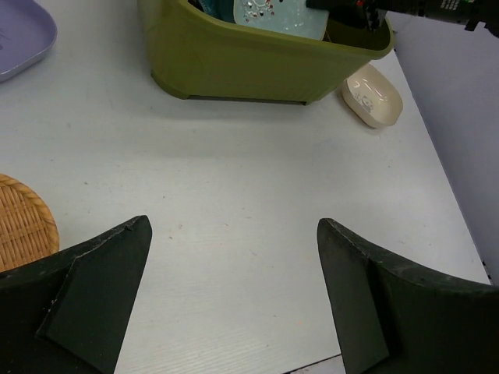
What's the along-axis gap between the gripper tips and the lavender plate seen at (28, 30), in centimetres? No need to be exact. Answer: About 33 centimetres along the axis.
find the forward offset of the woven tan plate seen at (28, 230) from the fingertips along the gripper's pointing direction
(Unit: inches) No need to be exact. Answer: 3 inches or so.
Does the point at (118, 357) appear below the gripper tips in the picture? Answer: Yes.
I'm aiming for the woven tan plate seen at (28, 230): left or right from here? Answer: My answer: left.
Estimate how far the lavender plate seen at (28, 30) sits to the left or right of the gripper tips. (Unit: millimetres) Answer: Roughly 280 millimetres to the left for the lavender plate seen at (28, 30).
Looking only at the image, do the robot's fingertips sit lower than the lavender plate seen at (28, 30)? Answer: Yes.
